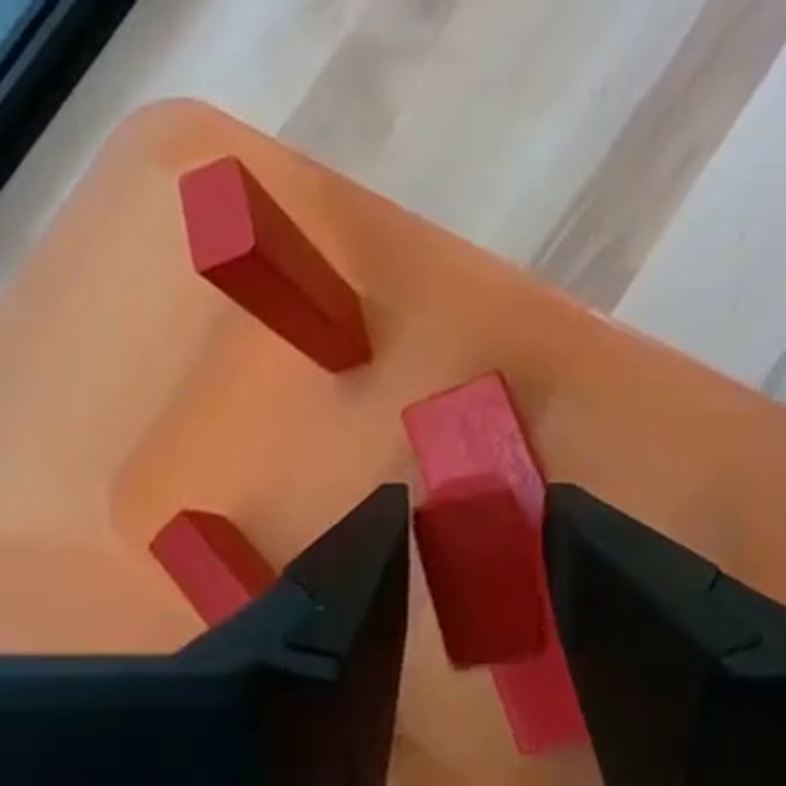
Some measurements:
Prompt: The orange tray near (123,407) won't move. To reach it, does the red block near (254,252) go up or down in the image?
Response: down

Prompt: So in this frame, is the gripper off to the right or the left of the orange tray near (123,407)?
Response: right

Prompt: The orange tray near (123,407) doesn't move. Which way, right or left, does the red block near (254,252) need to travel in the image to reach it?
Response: left

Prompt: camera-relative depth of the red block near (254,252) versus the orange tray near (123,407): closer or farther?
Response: closer

